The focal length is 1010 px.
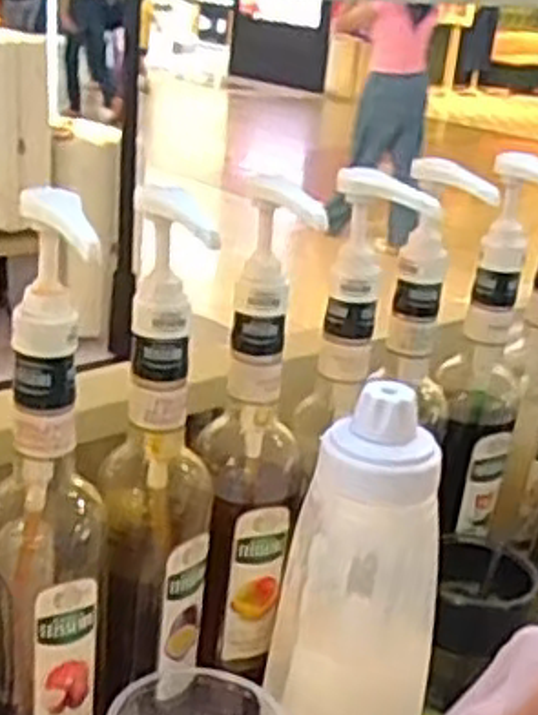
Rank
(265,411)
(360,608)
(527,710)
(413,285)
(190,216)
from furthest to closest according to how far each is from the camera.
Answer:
(413,285) > (265,411) > (360,608) > (190,216) > (527,710)

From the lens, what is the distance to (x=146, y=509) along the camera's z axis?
1.928ft

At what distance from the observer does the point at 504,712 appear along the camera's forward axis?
0.318 m

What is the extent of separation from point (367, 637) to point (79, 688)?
17.0cm

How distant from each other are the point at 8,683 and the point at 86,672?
45 millimetres

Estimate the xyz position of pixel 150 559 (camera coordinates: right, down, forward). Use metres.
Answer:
(-0.070, 0.120, 0.592)

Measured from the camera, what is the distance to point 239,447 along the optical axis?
0.655m

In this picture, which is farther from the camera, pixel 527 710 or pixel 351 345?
pixel 351 345

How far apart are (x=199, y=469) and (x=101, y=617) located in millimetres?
106

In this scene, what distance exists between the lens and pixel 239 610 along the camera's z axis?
25.89 inches

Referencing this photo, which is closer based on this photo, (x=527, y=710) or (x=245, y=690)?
(x=527, y=710)

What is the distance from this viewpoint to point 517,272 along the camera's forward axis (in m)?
0.744

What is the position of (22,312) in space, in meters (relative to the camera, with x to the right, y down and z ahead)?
(-0.122, -0.022, 0.499)

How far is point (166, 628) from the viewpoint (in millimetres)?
607

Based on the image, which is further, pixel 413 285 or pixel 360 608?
pixel 413 285

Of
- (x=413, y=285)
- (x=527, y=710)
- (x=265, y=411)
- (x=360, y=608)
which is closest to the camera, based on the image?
(x=527, y=710)

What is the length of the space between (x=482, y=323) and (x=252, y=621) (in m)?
0.278

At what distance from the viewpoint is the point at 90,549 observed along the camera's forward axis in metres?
0.567

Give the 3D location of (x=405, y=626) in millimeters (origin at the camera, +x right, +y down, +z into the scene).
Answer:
(80, 157, 586)

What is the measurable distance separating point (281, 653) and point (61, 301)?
0.992 feet

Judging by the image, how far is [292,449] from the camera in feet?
2.150

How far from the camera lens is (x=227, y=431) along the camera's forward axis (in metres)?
0.652
